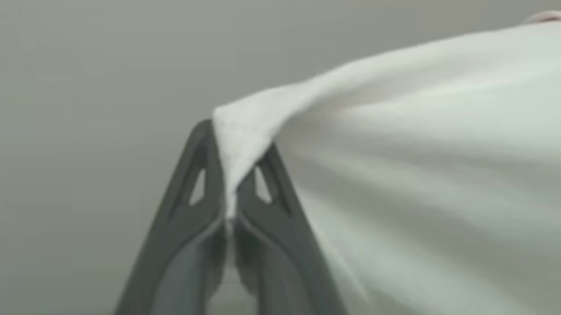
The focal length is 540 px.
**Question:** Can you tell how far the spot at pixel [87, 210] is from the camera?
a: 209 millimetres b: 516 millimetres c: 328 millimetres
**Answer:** b

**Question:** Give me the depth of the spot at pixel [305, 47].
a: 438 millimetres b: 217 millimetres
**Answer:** a

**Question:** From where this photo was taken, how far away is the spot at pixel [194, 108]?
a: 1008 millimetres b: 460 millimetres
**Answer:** b

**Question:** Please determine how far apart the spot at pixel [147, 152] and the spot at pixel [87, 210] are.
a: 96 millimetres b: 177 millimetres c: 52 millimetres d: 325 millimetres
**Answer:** a

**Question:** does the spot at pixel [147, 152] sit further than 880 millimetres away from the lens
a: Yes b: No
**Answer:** b

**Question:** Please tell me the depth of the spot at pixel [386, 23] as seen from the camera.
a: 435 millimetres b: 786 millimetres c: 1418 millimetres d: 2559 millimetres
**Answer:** a

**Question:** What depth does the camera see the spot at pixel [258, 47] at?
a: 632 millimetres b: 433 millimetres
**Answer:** b

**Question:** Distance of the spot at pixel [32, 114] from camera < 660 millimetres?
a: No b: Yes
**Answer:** b

